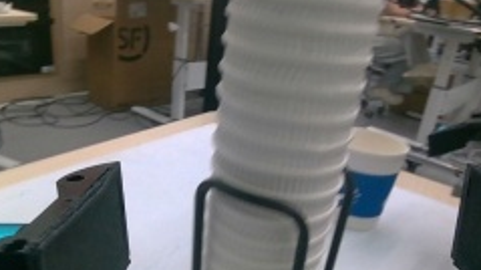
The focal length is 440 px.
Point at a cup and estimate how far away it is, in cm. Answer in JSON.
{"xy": [383, 160], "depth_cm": 42.3}
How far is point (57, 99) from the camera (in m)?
2.680
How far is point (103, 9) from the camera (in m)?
2.802
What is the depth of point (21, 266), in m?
0.065
